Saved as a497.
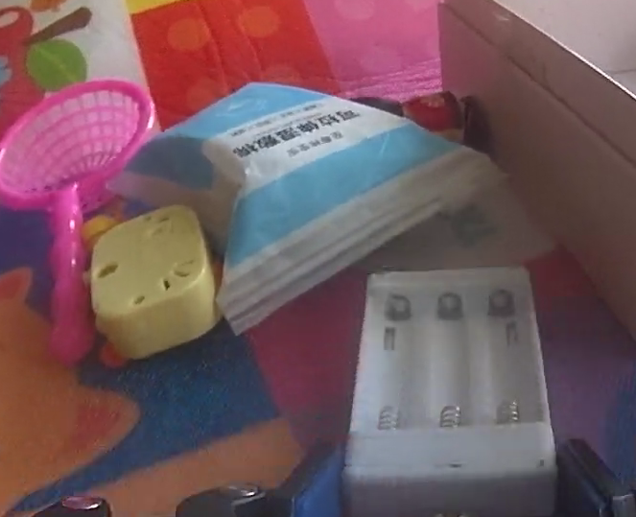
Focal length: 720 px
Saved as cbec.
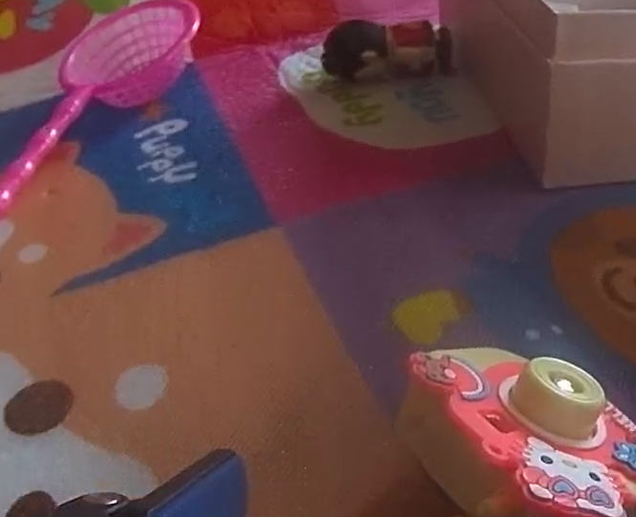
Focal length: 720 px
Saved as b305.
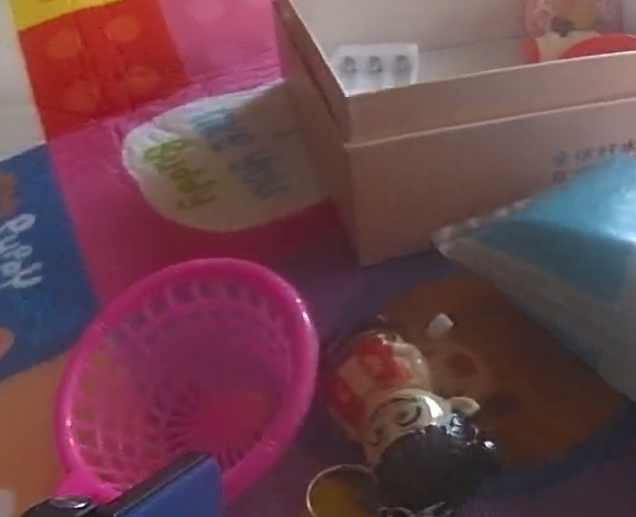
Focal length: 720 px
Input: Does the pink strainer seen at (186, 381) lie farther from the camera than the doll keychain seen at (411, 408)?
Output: yes
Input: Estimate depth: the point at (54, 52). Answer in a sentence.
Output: The distance from the camera to the point at (54, 52) is 42.3 centimeters.
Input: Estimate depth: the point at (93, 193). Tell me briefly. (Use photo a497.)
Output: The depth at the point at (93, 193) is 27.5 centimeters.
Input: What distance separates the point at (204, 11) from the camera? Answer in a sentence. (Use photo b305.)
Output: The distance between the lens and the point at (204, 11) is 45.6 centimeters.
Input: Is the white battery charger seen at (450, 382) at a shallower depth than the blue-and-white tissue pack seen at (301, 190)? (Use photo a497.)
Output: yes
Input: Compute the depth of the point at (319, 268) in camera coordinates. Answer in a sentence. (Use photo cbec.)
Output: The point at (319, 268) appears at a camera distance of 23.0 centimeters.
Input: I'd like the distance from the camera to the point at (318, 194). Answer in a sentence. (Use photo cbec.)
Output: The z-distance from the camera to the point at (318, 194) is 26.8 centimeters.
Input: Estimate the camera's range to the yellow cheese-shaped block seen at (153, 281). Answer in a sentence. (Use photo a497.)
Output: The depth at the yellow cheese-shaped block seen at (153, 281) is 20.5 centimeters.
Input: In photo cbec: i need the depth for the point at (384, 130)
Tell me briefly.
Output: The depth at the point at (384, 130) is 30.3 centimeters.
